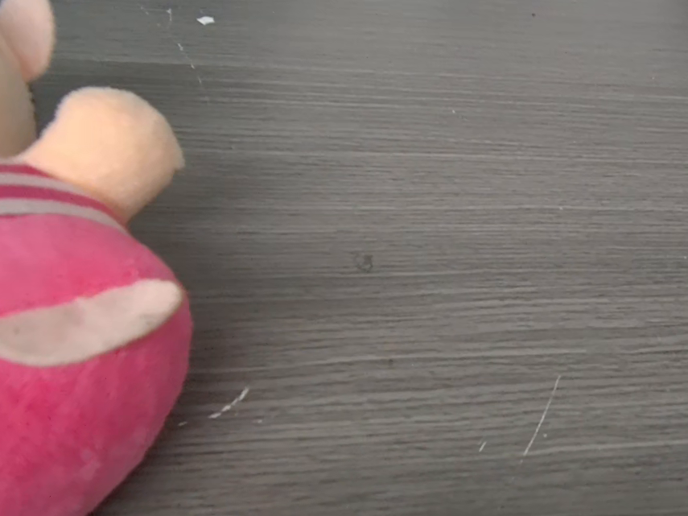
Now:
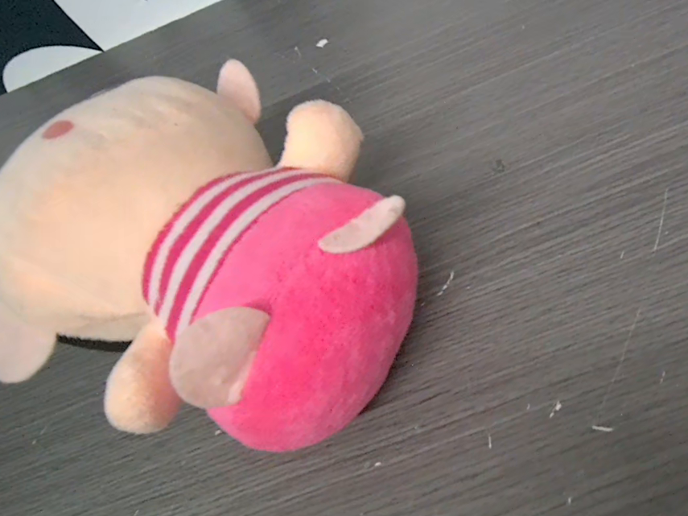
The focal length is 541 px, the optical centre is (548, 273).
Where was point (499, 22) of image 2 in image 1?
[428, 93]
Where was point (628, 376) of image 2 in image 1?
out of view
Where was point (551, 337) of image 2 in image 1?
out of view
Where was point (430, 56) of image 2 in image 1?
[333, 94]
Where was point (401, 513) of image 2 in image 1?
out of view
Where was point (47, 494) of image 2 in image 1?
out of view
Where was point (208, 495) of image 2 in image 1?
out of view
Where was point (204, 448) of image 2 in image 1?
out of view
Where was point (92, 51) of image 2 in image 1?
out of view
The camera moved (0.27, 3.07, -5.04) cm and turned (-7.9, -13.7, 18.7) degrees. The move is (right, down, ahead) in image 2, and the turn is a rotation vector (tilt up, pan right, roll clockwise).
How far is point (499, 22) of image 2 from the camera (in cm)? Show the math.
In image 1: (428, 93)
Lens distortion: small, but non-square pixels can throw off triangulation
Estimated depth ~ 31.6 cm
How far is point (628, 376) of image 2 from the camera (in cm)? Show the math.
In image 1: out of view, so can't triangulate
Estimated depth ~ 19.1 cm
